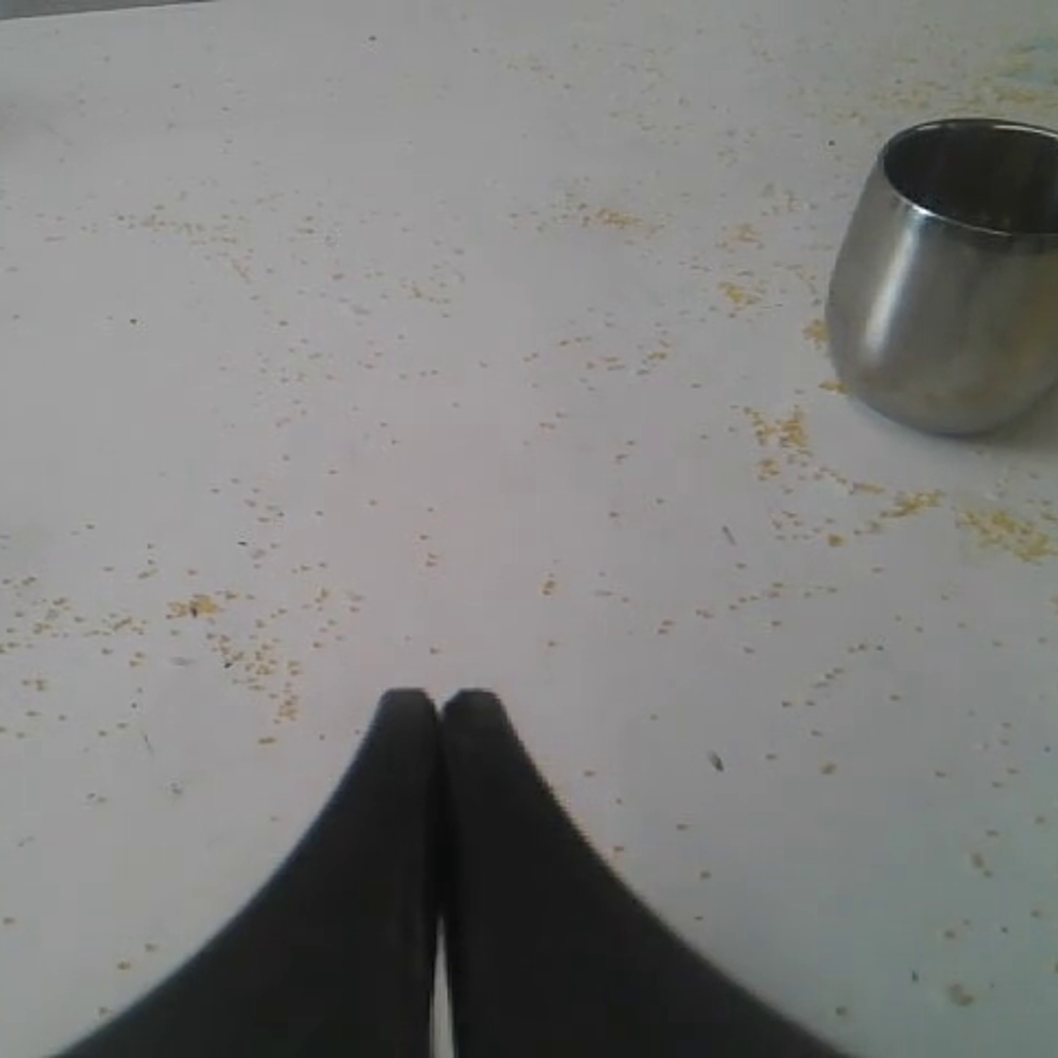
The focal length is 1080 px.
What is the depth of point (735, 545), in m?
0.313
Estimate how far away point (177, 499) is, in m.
0.340
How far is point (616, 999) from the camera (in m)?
0.064
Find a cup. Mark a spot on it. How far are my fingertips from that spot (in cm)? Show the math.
Where the fingertips would meet: pixel (441, 769), depth ≈ 12.0 cm
Cup: pixel (986, 236), depth ≈ 28.9 cm
Forward = object depth - fingertip depth = 28.9 - 12.0 = 16.9 cm
Right of the fingertips ≈ 14.6 cm
Down from the fingertips ≈ -9.6 cm
Total distance = sqrt(forward^2 + right^2 + down^2) = sqrt(16.9^2 + 14.6^2 + (-9.6)^2) = 24.3 cm
